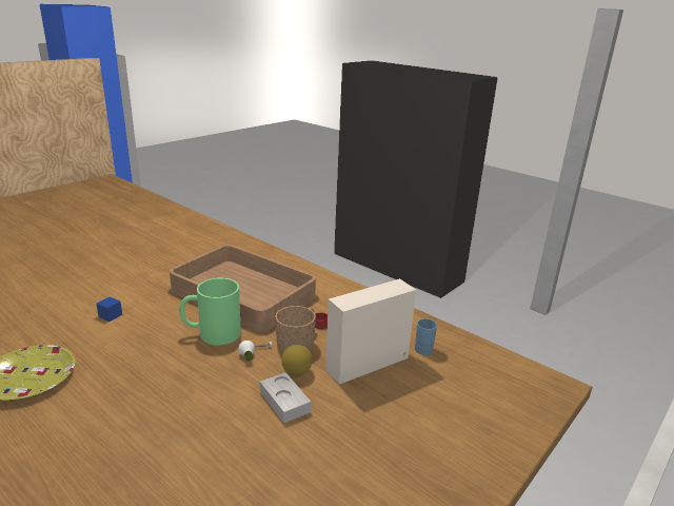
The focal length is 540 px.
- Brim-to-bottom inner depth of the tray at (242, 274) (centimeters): 4.3 cm
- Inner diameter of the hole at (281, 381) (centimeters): 2.6 cm
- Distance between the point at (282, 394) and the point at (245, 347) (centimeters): 14.8 cm
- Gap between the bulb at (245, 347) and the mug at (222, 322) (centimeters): 3.8 cm
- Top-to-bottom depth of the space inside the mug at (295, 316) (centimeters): 6.1 cm
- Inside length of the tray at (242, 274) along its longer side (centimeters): 27.6 cm
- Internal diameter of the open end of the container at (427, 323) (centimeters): 3.6 cm
